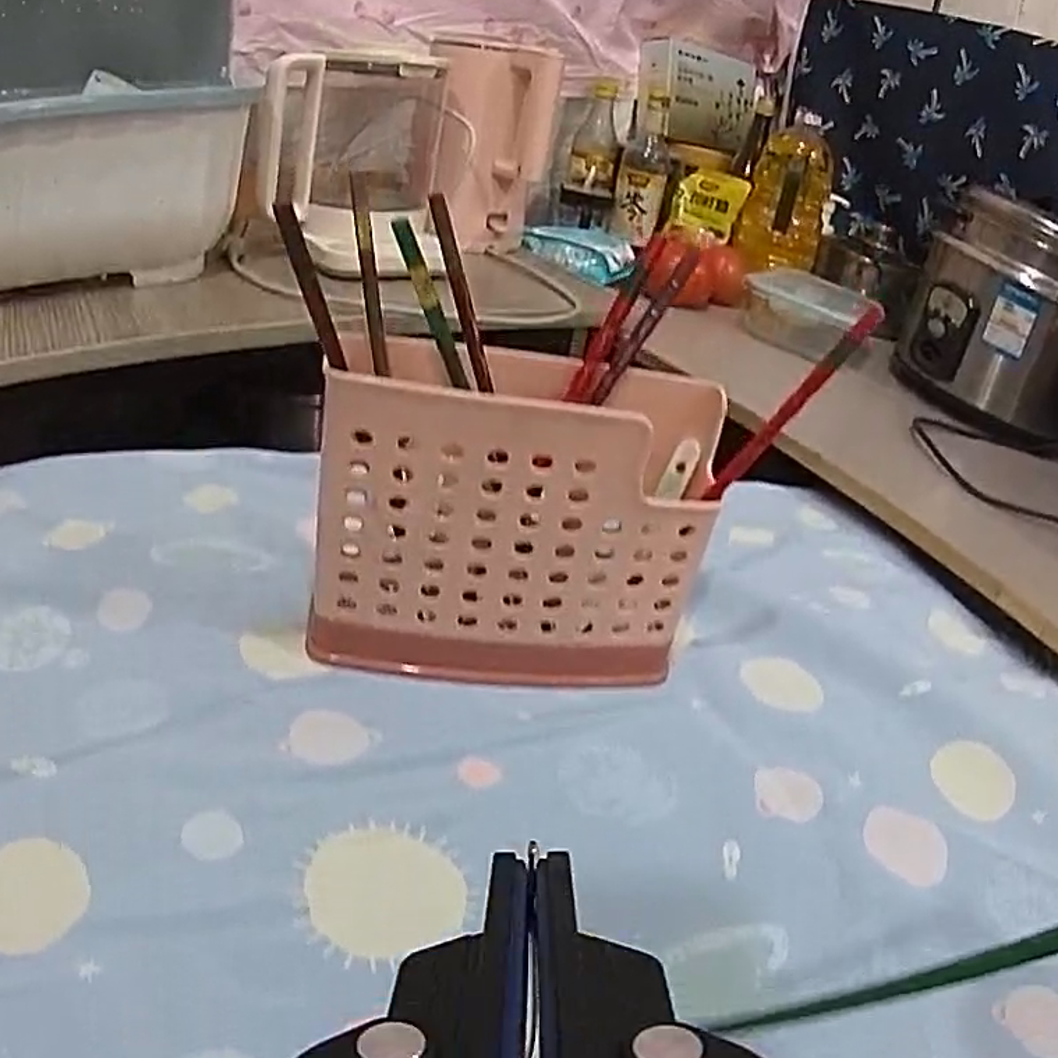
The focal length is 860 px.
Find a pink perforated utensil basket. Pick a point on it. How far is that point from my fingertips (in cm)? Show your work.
Where the fingertips would meet: at (529, 876), depth ≈ 13.1 cm
Pink perforated utensil basket: at (502, 537), depth ≈ 37.5 cm
Forward = object depth − fingertip depth = 37.5 − 13.1 = 24.4 cm
Right of the fingertips ≈ -1.2 cm
Down from the fingertips ≈ -8.6 cm
Total distance = √(forward² + right² + down²) = √(24.4² + (-1.2)² + (-8.6)²) = 25.9 cm
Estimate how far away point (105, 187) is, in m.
0.54
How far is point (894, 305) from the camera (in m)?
1.03
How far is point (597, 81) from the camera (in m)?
1.03
